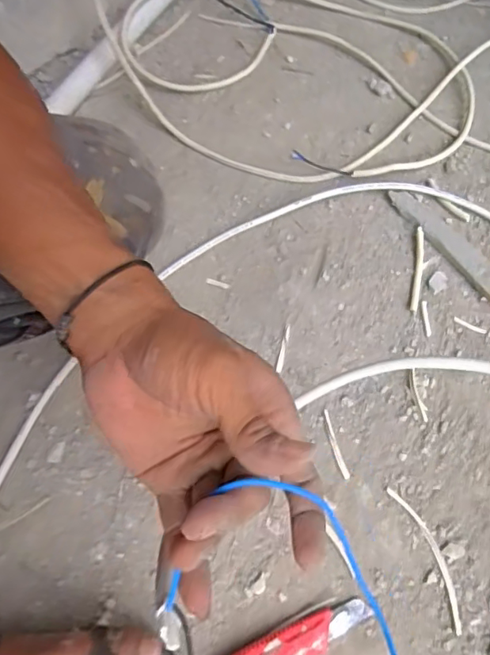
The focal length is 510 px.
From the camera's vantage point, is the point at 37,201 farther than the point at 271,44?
No

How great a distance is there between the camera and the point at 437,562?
0.47 meters

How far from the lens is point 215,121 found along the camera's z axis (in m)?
0.72

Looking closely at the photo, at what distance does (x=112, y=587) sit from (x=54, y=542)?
0.248 feet

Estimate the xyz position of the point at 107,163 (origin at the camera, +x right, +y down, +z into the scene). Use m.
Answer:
(-0.087, -0.118, 0.383)

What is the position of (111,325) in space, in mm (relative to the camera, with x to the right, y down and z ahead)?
(-61, -4, 289)

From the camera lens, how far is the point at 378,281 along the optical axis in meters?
0.58

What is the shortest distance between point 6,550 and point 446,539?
41.6 centimetres

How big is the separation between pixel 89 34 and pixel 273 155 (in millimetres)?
336

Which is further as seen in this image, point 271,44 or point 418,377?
point 271,44

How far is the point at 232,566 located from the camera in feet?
1.70

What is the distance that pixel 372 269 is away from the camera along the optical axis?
0.59 meters

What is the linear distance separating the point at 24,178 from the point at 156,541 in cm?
37.4

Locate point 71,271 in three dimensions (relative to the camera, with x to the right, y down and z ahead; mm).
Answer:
(-83, -32, 295)

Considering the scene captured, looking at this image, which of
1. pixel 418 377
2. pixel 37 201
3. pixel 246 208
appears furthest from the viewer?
pixel 246 208

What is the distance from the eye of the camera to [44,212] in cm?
30.2

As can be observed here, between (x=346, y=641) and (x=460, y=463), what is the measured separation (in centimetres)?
18.8

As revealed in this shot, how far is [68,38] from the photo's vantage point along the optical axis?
2.506ft

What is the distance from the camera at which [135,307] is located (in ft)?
0.96

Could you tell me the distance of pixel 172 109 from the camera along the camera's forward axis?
0.73 m

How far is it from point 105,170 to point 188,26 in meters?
0.54

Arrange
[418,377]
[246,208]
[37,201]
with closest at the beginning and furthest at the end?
[37,201]
[418,377]
[246,208]
